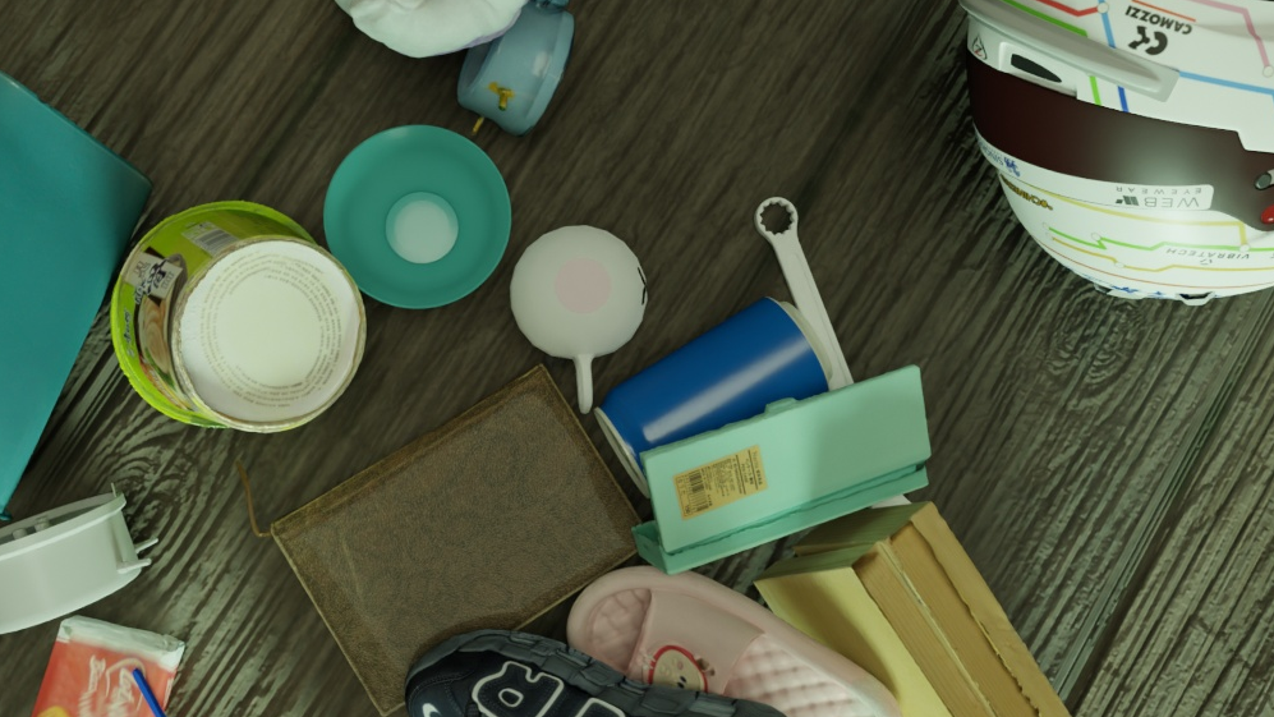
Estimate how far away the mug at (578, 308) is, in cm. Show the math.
Endpoints: (577, 225), (584, 414)
Real size ≈ 12.5 cm
Apparent size = √((584 - 577)² + (414 - 225)²) = 189 px
Focal length ≈ 1170 px
Depth = focal length × real size / apparent size = 1170 × 12.5 / 189 = 77.4 cm
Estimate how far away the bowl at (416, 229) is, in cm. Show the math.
Endpoints: (323, 217), (511, 217)
Real size ≈ 12.7 cm
Apparent size = 511 - 323 = 188 px
Depth = focal length × real size / apparent size = 1170 × 12.7 / 188 = 79.0 cm
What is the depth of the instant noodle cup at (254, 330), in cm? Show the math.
Endpoints: (109, 316), (366, 316)
Real size ≈ 15.8 cm
Apparent size = 366 - 109 = 257 px
Depth = focal length × real size / apparent size = 1170 × 15.8 / 257 = 71.9 cm
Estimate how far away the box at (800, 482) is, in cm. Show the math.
Endpoints: (632, 531), (927, 424)
Real size ≈ 19.9 cm
Apparent size = √((927 - 632)² + (531 - 424)²) = 314 px
Depth = focal length × real size / apparent size = 1170 × 19.9 / 314 = 74.1 cm
